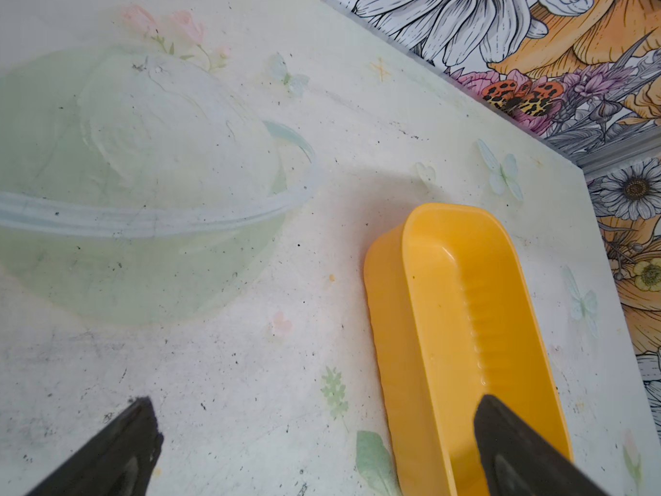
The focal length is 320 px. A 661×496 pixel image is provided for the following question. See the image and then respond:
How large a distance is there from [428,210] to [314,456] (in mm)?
203

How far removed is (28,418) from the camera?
16.3 centimetres

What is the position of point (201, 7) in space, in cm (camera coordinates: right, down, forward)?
(-11.7, -20.5, 28.3)

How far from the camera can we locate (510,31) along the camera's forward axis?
0.465 meters

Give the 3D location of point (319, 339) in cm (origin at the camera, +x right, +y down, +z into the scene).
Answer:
(-1.0, 6.9, 26.7)

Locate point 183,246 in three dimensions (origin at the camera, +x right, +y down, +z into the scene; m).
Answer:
(-0.104, -0.002, 0.225)

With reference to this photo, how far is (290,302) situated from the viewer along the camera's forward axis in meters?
0.260

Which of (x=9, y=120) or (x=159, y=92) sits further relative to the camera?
(x=159, y=92)

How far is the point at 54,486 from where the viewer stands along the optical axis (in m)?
0.064

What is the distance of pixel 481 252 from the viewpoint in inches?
14.07

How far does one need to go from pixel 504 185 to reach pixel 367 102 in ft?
0.897

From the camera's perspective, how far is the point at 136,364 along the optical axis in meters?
0.194

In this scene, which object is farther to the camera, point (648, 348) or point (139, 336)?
point (648, 348)

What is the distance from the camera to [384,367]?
0.280 m

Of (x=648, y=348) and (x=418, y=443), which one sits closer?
(x=418, y=443)

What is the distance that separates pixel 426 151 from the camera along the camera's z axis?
41.9 centimetres

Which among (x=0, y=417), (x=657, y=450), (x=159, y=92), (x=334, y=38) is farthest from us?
(x=657, y=450)

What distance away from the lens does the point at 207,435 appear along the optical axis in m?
0.207

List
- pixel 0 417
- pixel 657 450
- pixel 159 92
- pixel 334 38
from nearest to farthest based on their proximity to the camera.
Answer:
pixel 0 417
pixel 159 92
pixel 334 38
pixel 657 450

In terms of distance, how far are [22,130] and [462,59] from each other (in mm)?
552

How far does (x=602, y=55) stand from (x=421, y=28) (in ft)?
0.974

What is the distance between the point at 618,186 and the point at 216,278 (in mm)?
889

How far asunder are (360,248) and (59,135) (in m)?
0.243
